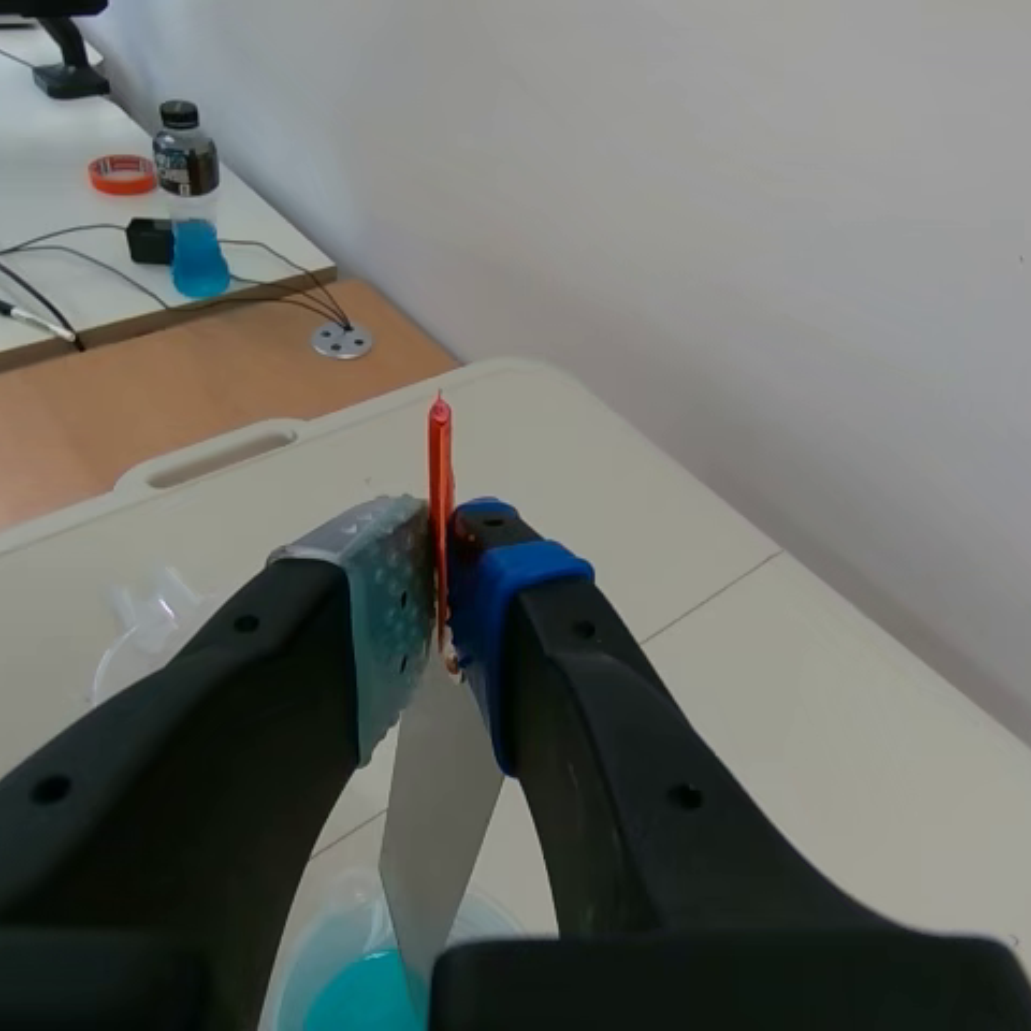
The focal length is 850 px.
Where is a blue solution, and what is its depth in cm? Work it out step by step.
Position in the image: (200, 273)
Opposite edges: (200, 220), (200, 297)
Size in pixels = 297 − 220 = 77 px
True size ≈ 9.2 cm
Distance from the camera = focal length × true size ÷ size in pixels = 850 × 9.2 ÷ 77 = 101.6 cm
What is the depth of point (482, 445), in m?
0.607
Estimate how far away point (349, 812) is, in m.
0.407
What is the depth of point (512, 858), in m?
0.407
